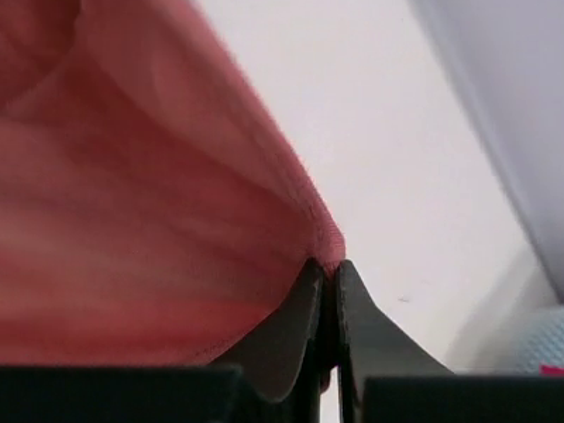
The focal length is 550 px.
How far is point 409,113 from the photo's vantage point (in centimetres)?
52.2

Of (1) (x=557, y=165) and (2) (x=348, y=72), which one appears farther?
(1) (x=557, y=165)

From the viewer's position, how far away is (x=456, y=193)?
1.838 feet

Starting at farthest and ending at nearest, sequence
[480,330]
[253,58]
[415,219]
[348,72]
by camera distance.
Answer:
[480,330], [415,219], [348,72], [253,58]

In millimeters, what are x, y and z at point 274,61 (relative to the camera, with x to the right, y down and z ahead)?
(-6, -118, 434)

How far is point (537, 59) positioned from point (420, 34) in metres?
0.117

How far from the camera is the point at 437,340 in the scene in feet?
1.759

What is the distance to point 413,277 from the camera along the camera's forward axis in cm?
51.8

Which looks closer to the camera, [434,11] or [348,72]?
[348,72]

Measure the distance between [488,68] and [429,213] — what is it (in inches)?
6.66

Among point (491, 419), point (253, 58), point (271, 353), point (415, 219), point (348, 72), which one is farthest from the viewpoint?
point (415, 219)

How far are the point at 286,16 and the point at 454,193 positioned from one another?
25.2cm

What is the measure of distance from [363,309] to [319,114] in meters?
0.368

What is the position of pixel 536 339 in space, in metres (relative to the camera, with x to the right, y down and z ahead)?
(0.272, 0.137, 0.568)

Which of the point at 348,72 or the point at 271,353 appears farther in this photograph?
the point at 348,72

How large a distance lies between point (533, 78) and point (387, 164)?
0.182 meters

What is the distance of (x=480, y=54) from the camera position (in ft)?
1.807

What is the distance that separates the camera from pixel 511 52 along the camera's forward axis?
1.728 feet

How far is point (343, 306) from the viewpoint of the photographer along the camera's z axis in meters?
0.104

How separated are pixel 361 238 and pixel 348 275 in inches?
14.21

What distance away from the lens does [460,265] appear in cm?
56.1

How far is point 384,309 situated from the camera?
1.624ft

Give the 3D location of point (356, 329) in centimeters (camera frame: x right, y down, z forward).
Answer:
(1.3, 2.0, 9.3)
